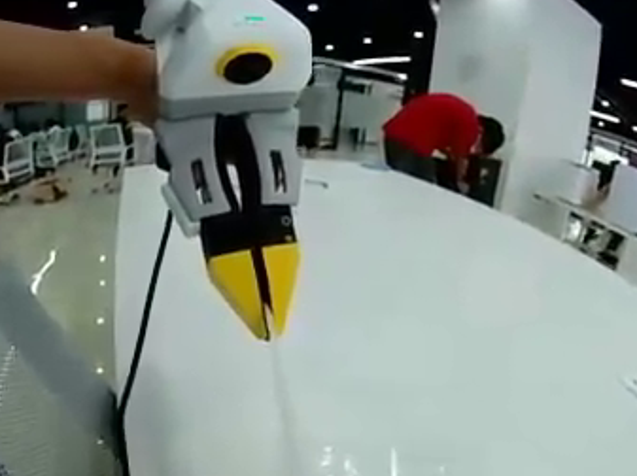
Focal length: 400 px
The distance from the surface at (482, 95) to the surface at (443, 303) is 8.8 feet.
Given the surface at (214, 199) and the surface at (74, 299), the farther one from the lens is the surface at (74, 299).
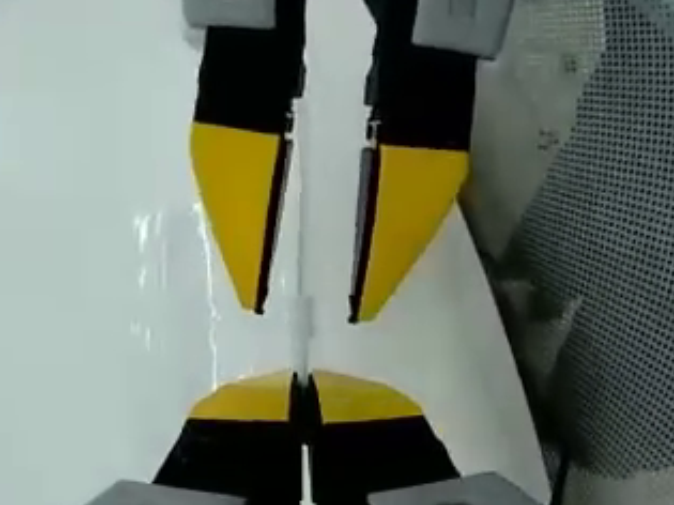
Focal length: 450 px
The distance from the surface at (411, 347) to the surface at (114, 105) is 1.1 feet.
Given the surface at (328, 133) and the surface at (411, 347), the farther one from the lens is the surface at (328, 133).
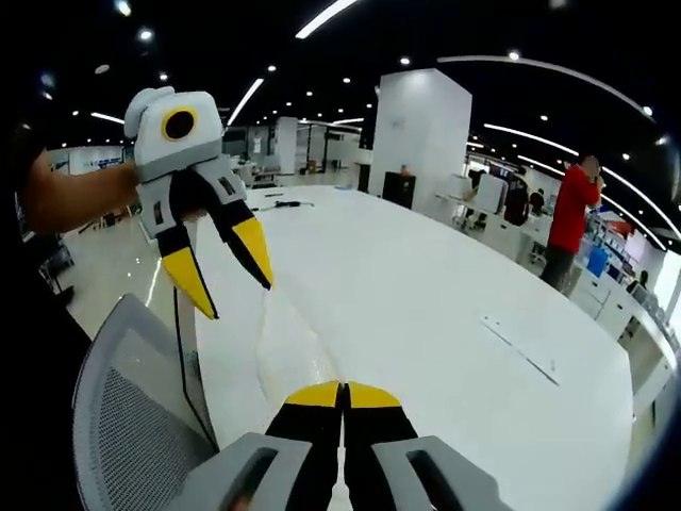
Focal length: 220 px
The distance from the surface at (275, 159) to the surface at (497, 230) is 18.3 feet.
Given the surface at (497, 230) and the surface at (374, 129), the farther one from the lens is the surface at (374, 129).
